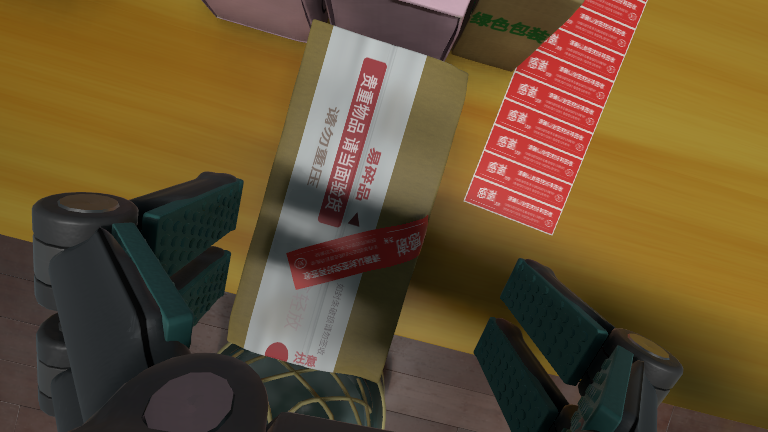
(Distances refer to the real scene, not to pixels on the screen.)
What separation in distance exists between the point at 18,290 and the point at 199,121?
4.315 feet

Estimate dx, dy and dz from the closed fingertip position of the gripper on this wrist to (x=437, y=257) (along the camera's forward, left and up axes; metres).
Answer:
(0.151, -0.054, -0.013)

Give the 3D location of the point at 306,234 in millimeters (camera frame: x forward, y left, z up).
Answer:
(175, 45, -11)

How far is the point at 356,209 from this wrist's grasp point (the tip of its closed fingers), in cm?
5.7

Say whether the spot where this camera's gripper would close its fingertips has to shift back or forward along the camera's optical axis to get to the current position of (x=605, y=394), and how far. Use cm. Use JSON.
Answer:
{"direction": "back", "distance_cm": 6.9}

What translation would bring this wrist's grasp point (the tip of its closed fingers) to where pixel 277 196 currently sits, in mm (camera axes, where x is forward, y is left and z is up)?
(47, 56, 36)

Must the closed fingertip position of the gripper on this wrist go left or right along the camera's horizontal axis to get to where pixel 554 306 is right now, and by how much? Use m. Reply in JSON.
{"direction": "right", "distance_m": 0.062}

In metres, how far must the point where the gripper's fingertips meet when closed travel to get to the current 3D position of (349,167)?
0.072

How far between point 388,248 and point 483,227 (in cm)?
13.5

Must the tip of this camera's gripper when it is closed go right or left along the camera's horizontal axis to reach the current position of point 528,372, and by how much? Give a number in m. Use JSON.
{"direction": "right", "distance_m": 0.056}

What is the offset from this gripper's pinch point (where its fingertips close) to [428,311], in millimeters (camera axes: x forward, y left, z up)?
(154, -46, -63)

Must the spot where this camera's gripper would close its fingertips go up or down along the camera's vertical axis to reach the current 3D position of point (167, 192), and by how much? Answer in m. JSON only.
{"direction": "up", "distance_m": 0.031}

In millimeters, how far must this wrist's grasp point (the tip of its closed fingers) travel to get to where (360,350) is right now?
77

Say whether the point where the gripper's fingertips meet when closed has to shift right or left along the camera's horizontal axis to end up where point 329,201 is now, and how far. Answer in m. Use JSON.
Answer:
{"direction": "left", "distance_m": 0.026}

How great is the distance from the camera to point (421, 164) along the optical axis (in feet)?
0.575

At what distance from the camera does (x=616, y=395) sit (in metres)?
0.059

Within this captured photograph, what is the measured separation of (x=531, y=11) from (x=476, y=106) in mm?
85

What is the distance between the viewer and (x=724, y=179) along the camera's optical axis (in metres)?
0.283

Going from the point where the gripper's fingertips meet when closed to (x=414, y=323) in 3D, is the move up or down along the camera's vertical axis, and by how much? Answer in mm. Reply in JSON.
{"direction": "down", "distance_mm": 75}

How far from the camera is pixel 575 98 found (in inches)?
10.80
